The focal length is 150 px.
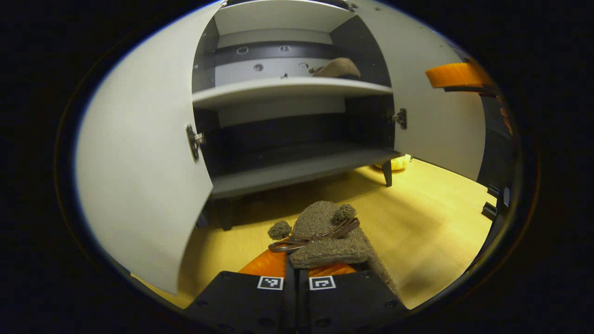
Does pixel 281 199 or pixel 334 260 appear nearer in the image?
pixel 334 260

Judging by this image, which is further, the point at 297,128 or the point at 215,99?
the point at 297,128

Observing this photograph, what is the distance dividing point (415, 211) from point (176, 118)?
51.2 cm

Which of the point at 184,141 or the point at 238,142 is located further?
the point at 238,142

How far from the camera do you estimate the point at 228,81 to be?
1.310 ft

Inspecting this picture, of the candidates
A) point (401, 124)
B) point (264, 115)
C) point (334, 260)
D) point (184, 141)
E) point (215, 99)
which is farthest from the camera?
point (264, 115)

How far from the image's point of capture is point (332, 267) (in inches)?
3.18

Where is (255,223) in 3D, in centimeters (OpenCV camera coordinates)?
(-9.4, 13.9, 31.0)

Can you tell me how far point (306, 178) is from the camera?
10.77 inches

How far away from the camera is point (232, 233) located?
0.279 metres

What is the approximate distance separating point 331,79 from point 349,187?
1.115 ft

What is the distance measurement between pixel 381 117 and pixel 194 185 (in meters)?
0.482

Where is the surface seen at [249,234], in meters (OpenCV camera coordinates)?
(-0.100, 0.154, 0.278)

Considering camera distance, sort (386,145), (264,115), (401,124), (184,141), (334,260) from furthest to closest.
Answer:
(264,115), (386,145), (401,124), (184,141), (334,260)

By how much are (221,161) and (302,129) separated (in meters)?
0.296

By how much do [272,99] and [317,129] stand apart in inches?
8.27

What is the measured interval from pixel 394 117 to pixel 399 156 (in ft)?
0.389

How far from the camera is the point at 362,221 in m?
0.286

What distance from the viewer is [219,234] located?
10.66 inches

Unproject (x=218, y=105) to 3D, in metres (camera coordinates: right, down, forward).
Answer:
(-0.200, -0.188, 0.310)

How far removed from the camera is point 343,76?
273 millimetres

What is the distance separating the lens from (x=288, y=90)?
27.9 cm

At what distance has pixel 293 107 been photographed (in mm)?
470
